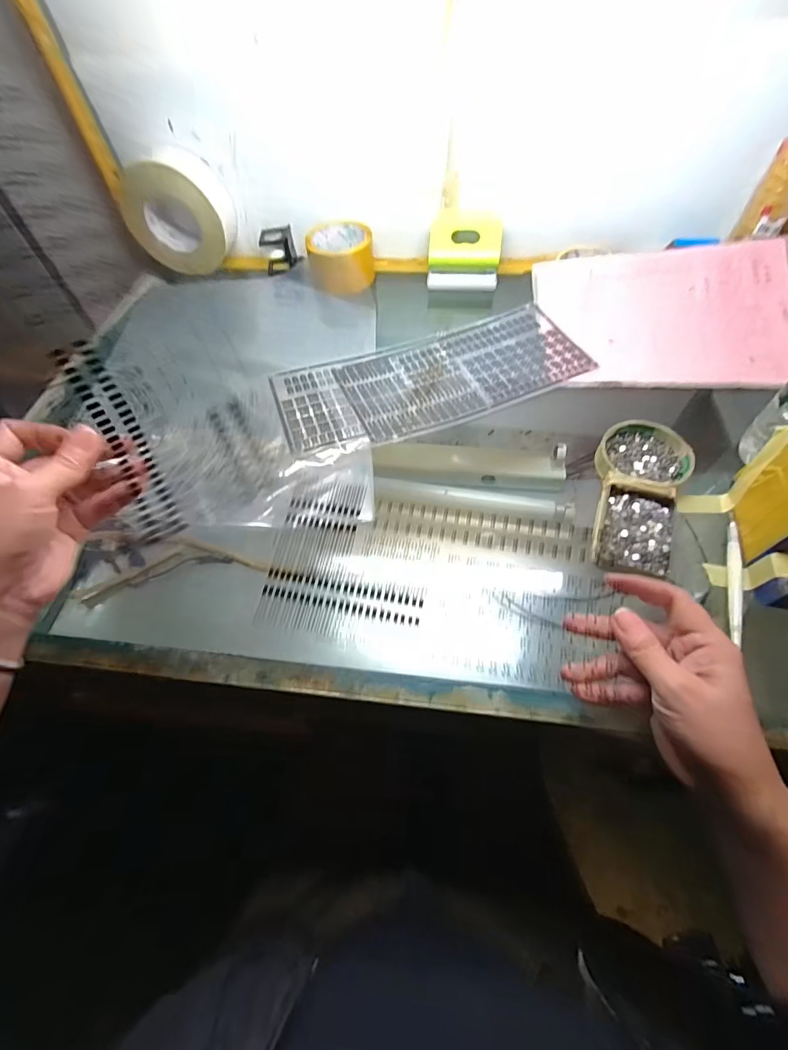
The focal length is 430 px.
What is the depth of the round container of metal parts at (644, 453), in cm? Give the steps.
Edge pixels: (595, 452), (695, 461)
Physical size ≈ 10.0 cm
Size in the image = sqrt((695 - 595)^2 + (461 - 452)^2) = 100 px
Distance from the camera = focal length * physical size / size in the image = 430 * 10.0 / 100 = 43.0 cm
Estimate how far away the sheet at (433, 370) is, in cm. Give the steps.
Edge pixels: (284, 436), (587, 353)
Physical size ≈ 37.8 cm
Size in the image = sqrt((587 - 284)^2 + (436 - 353)^2) = 314 px
Distance from the camera = focal length * physical size / size in the image = 430 * 37.8 / 314 = 51.8 cm
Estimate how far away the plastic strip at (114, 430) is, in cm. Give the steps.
Edge pixels: (76, 342), (162, 540)
Physical size ≈ 14.0 cm
Size in the image = sqrt((162 - 76)^2 + (540 - 342)^2) = 216 px
Distance from the camera = focal length * physical size / size in the image = 430 * 14.0 / 216 = 27.9 cm
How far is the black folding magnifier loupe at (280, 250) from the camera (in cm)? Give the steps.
Edge pixels: (271, 227), (286, 272)
Physical size ≈ 7.3 cm
Size in the image = sqrt((286 - 271)^2 + (272 - 227)^2) = 47 px
Distance from the camera = focal length * physical size / size in the image = 430 * 7.3 / 47 = 66.8 cm
